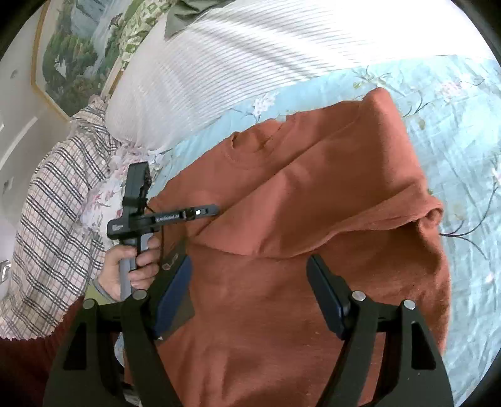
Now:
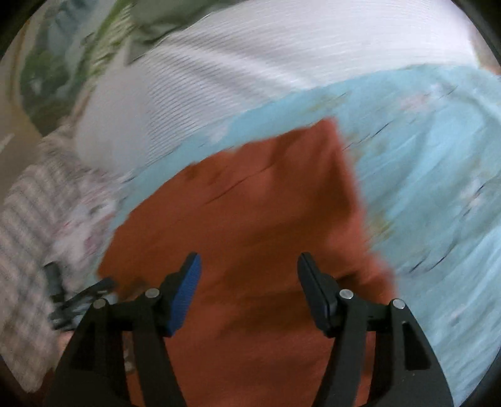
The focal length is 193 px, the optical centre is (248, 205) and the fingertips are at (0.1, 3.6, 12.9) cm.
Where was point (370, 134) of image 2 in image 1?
[411, 111]
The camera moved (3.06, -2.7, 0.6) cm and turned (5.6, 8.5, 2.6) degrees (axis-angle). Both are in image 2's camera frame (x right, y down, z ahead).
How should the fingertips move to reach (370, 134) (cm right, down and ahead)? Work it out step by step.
Same point in image 1: (411, 111)
Lens distortion: too large to triangulate
Depth ~ 20.7 cm
Right of the camera ~ 16.3 cm
Down from the camera ~ -9.5 cm
Offset = (right, down, depth) - fingertips = (16.3, -9.5, 20.7) - (0.1, 3.6, 12.9) = (16.2, -13.1, 7.8) cm
Between the fingers? no
